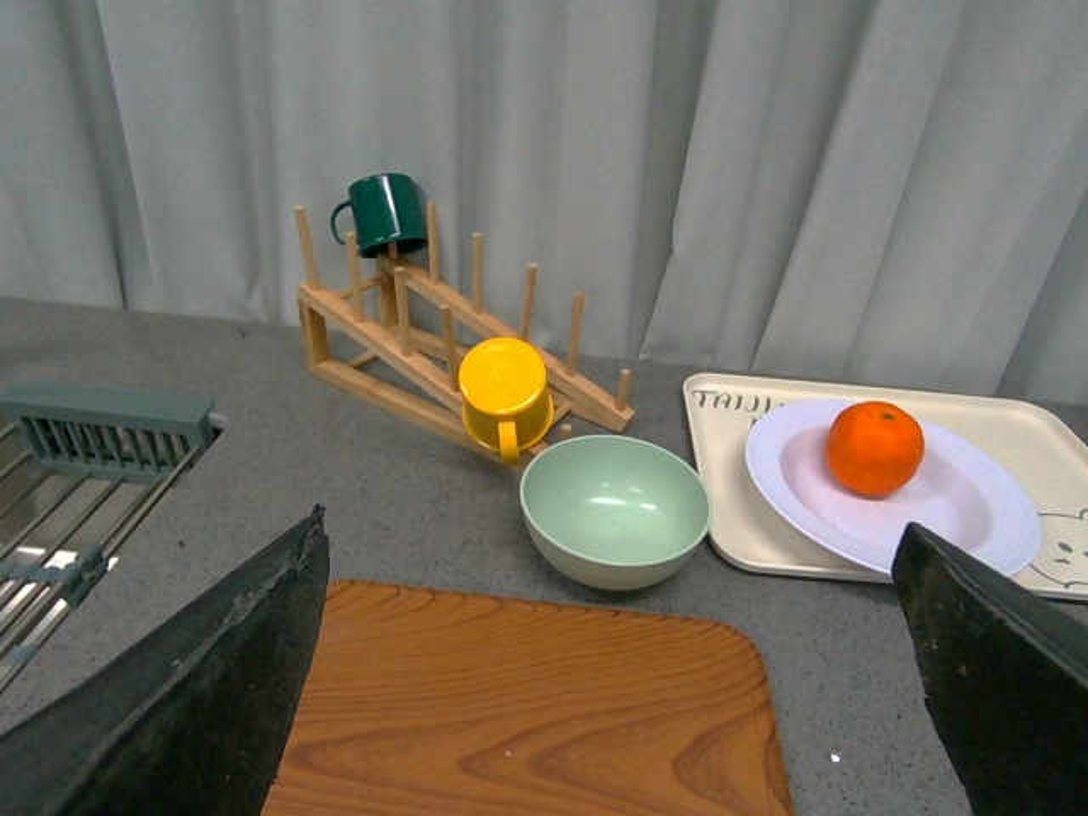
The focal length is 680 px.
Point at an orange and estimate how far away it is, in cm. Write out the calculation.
Location: (876, 447)
Edges: (852, 492), (895, 406)
Apparent size = √((895 - 852)² + (492 - 406)²) = 96 px
Actual size ≈ 8.0 cm
Depth = focal length × actual size / apparent size = 680 × 8.0 / 96 = 56.7 cm
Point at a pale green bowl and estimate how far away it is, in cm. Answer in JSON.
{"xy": [612, 510], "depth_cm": 53.8}
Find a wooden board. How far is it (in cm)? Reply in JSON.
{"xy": [526, 706], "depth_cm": 39.5}
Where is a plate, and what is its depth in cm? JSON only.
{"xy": [961, 510], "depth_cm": 57.4}
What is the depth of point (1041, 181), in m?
0.612
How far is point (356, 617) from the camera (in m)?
0.441
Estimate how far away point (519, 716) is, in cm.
39.0
